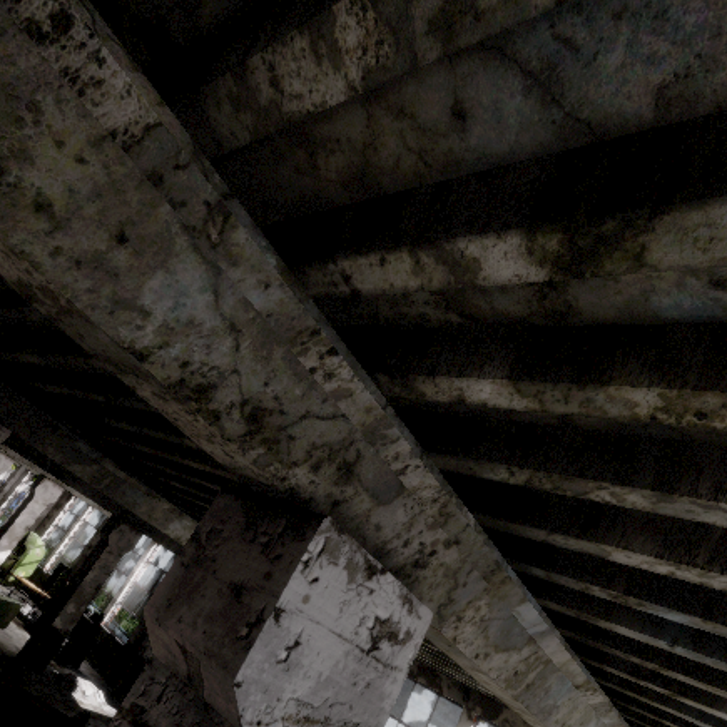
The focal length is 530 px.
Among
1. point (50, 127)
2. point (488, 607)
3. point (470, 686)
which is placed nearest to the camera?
point (50, 127)

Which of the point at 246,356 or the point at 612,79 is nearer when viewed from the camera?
the point at 612,79

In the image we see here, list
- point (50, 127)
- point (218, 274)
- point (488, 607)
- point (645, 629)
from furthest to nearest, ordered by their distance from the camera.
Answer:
point (645, 629) > point (488, 607) > point (218, 274) > point (50, 127)

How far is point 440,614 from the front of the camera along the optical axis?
92.6 inches

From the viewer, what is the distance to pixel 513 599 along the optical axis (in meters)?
2.59

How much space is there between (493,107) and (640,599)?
2285mm

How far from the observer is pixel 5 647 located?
1179 centimetres

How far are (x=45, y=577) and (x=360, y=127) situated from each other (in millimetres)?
23281

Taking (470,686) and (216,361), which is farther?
(470,686)

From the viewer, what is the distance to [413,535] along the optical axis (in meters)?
2.07

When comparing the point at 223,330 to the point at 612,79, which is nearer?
the point at 612,79

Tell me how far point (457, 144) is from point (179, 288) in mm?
734

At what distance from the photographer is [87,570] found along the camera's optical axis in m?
12.4

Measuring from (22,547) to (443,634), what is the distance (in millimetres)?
22293

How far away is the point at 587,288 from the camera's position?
1469 millimetres

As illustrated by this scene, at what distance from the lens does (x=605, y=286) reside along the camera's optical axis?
1.44 meters

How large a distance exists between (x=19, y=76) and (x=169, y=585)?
1.50 meters

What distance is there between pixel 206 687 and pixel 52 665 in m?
15.2

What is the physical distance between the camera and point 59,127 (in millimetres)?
1074

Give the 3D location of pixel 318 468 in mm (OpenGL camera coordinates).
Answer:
(-152, -348, -1711)

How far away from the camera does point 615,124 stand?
1133 mm

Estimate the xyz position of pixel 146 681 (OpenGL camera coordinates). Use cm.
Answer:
(-75, -109, -168)

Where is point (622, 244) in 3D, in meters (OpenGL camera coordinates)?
(0.50, 0.22, -1.13)
